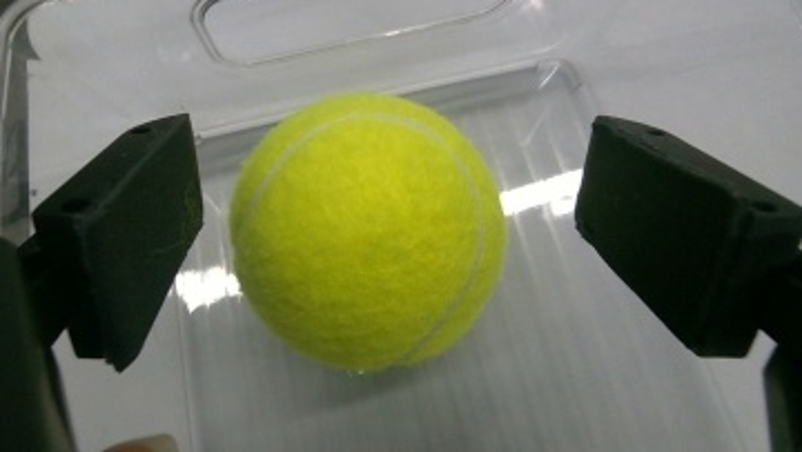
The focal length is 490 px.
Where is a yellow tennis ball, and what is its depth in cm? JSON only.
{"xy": [368, 228], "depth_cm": 9.2}
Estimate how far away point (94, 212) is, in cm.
6.8
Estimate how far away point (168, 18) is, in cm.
12.0
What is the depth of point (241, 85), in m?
0.174
